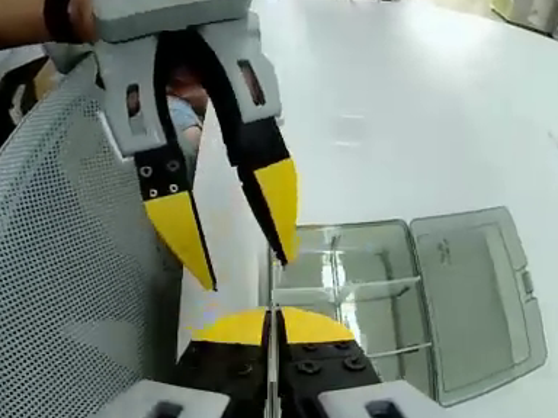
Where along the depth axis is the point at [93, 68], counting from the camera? 0.216 metres.
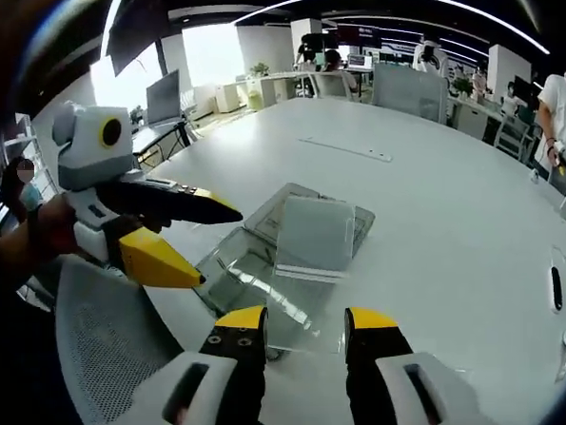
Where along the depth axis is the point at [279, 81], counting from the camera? 3.580 metres.
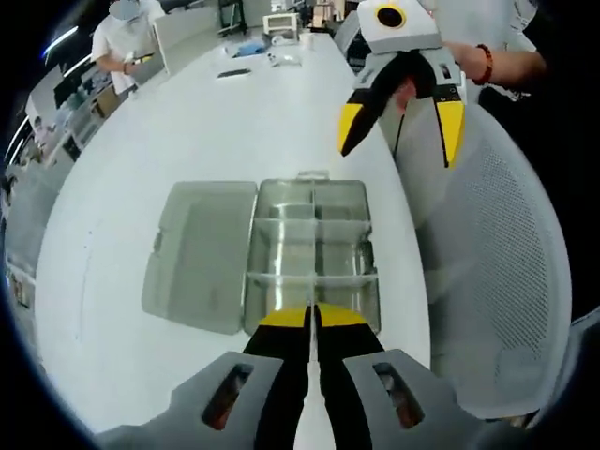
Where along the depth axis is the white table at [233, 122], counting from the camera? 0.350 metres.
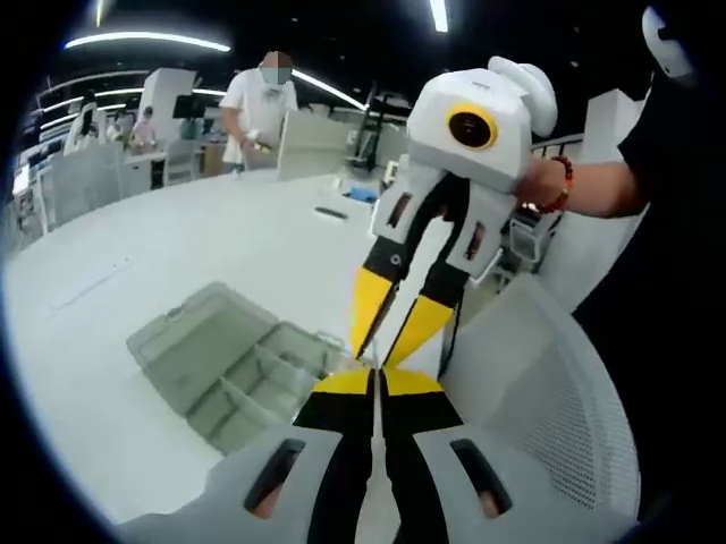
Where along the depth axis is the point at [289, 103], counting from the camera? 1.314 metres.
